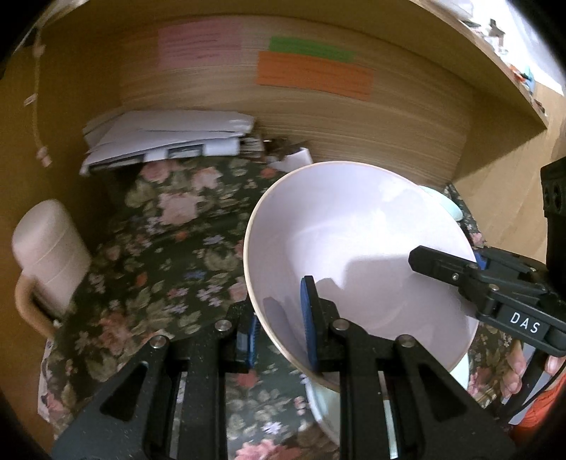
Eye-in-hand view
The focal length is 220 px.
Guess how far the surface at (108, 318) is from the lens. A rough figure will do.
174mm
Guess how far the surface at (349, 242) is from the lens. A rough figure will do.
164mm
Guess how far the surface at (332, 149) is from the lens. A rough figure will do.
400mm
